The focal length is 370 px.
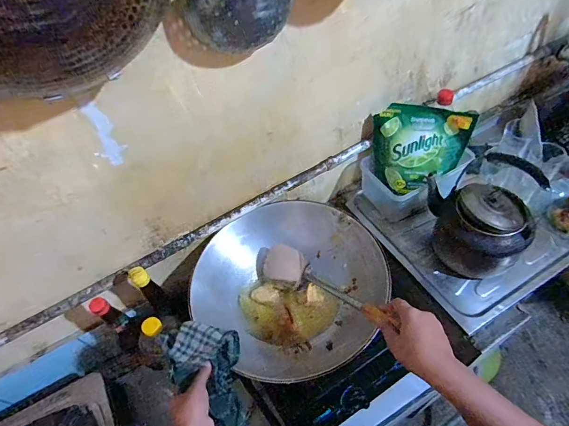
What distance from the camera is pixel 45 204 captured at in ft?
1.97

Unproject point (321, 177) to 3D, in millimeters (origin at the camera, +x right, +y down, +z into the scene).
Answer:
(90, -81, 880)

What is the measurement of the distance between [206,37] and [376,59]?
0.37 metres

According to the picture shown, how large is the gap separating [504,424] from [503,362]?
1.12 metres

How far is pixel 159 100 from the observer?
1.931ft

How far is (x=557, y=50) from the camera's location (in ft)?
3.29

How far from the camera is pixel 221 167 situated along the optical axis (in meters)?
0.72

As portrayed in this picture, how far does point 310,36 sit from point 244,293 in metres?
0.50

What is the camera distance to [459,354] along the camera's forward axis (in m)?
0.67

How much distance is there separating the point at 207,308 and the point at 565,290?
59.58 inches

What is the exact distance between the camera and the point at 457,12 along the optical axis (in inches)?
30.83

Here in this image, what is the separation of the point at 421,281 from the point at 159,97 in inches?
23.18

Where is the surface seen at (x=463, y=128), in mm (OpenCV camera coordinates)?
(374, -174, 770)

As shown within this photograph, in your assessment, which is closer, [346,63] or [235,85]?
[235,85]

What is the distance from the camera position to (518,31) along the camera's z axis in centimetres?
91.9

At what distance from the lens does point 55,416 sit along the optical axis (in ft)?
2.27

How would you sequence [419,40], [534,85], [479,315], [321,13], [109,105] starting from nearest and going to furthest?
[109,105]
[321,13]
[479,315]
[419,40]
[534,85]

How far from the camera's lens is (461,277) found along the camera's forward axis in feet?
2.42

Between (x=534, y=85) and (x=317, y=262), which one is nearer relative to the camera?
(x=317, y=262)

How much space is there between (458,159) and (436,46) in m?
0.24

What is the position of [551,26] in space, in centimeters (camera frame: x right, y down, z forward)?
(70.2, -48.6, 98.2)

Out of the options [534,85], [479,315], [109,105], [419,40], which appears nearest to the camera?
[109,105]

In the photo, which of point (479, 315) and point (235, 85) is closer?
point (235, 85)
